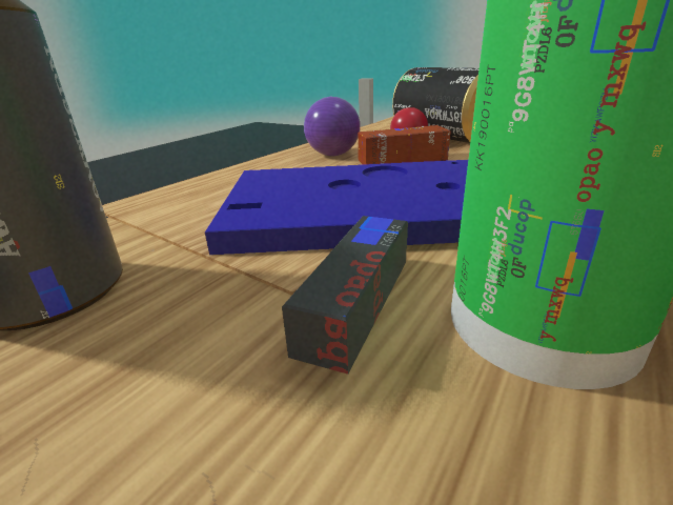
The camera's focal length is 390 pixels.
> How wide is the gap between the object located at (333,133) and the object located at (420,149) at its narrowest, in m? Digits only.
0.01
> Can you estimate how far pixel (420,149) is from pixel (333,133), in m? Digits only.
0.08
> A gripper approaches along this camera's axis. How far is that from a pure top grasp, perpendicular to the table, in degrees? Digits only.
62
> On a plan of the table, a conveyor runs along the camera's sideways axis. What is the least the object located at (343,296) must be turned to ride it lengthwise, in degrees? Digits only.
67
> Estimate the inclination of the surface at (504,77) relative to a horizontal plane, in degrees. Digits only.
90
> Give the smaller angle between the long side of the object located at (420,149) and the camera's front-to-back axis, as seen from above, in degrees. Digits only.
79
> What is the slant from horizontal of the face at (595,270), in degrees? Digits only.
90
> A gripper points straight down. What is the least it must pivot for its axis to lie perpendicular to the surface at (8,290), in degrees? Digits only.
90
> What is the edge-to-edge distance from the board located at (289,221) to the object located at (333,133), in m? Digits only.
0.07
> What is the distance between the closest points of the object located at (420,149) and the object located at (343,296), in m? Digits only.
0.16
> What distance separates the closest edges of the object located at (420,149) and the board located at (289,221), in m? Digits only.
0.04
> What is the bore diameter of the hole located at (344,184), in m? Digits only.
0.02
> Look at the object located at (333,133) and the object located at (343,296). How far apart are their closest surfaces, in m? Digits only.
0.19
